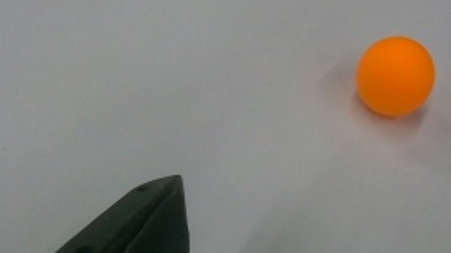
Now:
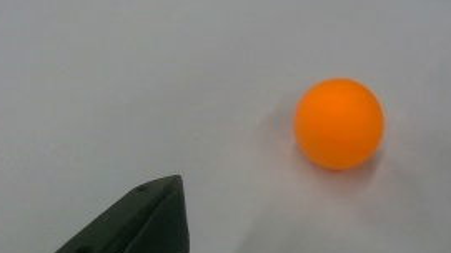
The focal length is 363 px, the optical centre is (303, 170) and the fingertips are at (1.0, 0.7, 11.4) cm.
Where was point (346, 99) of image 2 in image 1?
[404, 54]
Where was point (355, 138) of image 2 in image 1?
[408, 90]
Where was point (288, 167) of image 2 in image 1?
[347, 113]
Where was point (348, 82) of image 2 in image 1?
[407, 40]
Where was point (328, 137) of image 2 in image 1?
[388, 84]
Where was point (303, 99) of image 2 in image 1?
[367, 52]
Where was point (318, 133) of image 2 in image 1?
[377, 83]
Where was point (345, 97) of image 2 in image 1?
[403, 53]
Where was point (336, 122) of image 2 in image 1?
[396, 72]
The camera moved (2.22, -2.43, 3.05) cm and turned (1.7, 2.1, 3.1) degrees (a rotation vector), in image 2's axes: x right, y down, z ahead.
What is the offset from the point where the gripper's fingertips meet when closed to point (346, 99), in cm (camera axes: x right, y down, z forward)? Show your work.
Match in image 1: (404, 54)
Lens distortion: small
Corrected for the turn = (404, 54) rotated by (-1.7, -2.1, -3.1) degrees = (383, 62)
Shift in x = 383 - 346 = 37 px
Pixels from centre = 383 - 303 = 80 px
Depth = (focal length * move right - pixels from centre * move ahead) / shift = (363 * 2.22 - 80 * 3.05) / 37 = (805.86 - 244) / 37 = 561.86 / 37 = 15.2 cm
Right of the camera = (x - centre x) * depth / focal length = (346 - 303) * 15.2 / 363 = 1.8 cm
Down from the camera = (y - centre y) * depth / focal length = (99 - 170) * 15.2 / 363 = -3.0 cm
From the fingertips = (right, down, depth) - fingertips = (1.8, -3.0, 15.2) - (1.0, 0.7, 11.4) = (0.8, -3.7, 3.8) cm
Would the fingertips close on that exact spot? no
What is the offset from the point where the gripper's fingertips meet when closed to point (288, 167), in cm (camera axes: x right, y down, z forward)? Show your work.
Match in image 1: (347, 113)
Lens distortion: small
Corrected for the turn = (347, 113) rotated by (-1.7, -2.1, -3.1) degrees = (331, 122)
Shift in y = 122 - 167 = -45 px
Pixels from centre = 122 - 170 = -48 px
Depth = (focal length * move down - pixels from centre * move ahead) / shift = (363 * (-2.43) - (-48) * 3.05) / (-45) = (-882.09 - (-146.4)) / (-45) = -735.69 / (-45) = 16.3 cm
Right of the camera = (x - centre x) * depth / focal length = (288 - 303) * 16.3 / 363 = -0.7 cm
Down from the camera = (y - centre y) * depth / focal length = (167 - 170) * 16.3 / 363 = -0.1 cm
From the fingertips = (right, down, depth) - fingertips = (-0.7, -0.1, 16.3) - (1.0, 0.7, 11.4) = (-1.7, -0.8, 4.9) cm
Would the fingertips close on that exact spot? no
